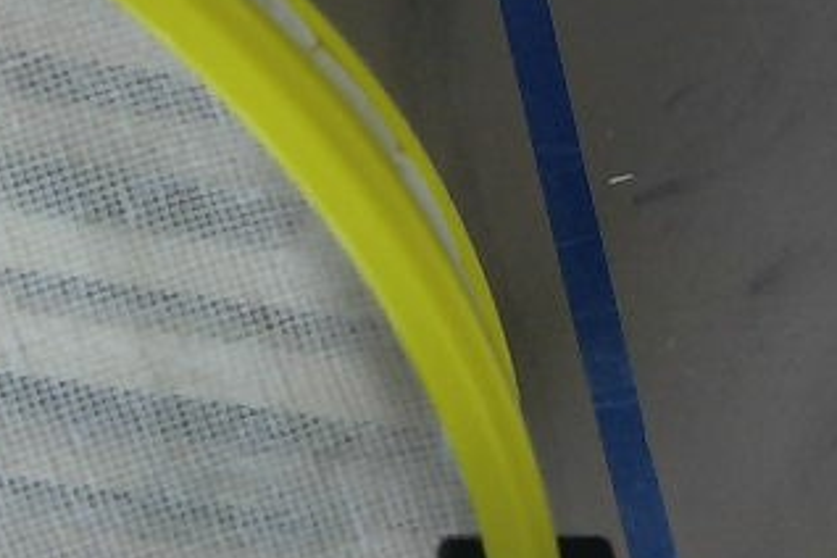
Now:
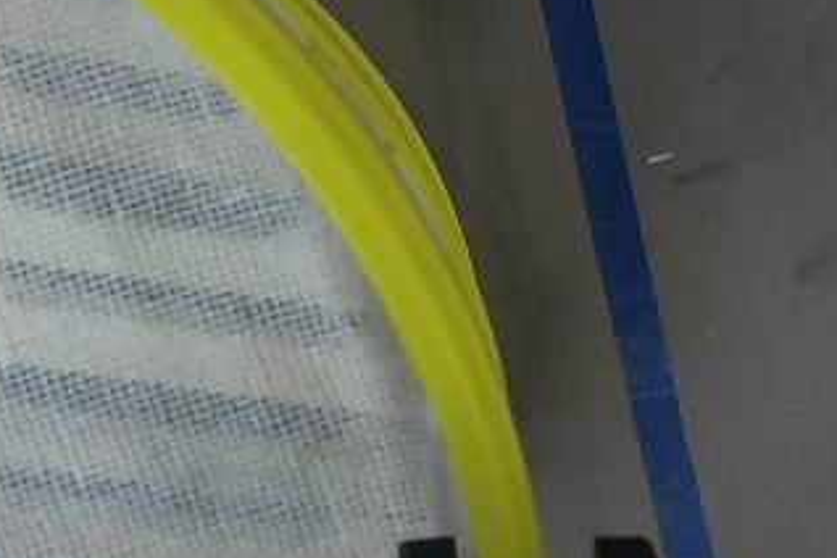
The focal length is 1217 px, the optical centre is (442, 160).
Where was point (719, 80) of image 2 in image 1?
[675, 105]
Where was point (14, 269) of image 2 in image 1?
[10, 283]
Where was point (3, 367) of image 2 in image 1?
[12, 369]
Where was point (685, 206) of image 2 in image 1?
[645, 224]
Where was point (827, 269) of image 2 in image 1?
[780, 283]
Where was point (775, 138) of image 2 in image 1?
[728, 159]
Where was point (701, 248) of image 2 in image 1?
[660, 264]
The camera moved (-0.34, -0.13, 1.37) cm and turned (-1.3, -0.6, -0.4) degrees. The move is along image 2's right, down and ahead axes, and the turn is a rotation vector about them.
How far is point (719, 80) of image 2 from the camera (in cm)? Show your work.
Match in image 1: (675, 105)
Lens distortion: small
Corrected for the turn = (675, 105) rotated by (1.3, 0.6, 0.4) degrees = (689, 79)
Disparity in x = 689 − 719 = -30 px
Pixels from centre = 689 − 442 = 247 px
Depth = (focal length × move right − pixels from centre × move ahead) ÷ disparity = (1217 × (-0.34) − 247 × 1.37) ÷ (-30) = (-413.78 − 338.39) ÷ (-30) = -752.17 ÷ (-30) = 25.1 cm
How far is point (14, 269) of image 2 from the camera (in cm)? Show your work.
Match in image 1: (10, 283)
Lens distortion: small
Corrected for the turn = (10, 283) rotated by (1.3, 0.6, 0.4) degrees = (24, 252)
Disparity in y = 252 − 269 = -17 px
Pixels from centre = 252 − 160 = 92 px
Depth = (focal length × move down − pixels from centre × move ahead) ÷ disparity = (1217 × (-0.13) − 92 × 1.37) ÷ (-17) = (-158.21 − 126.04) ÷ (-17) = -284.25 ÷ (-17) = 16.7 cm
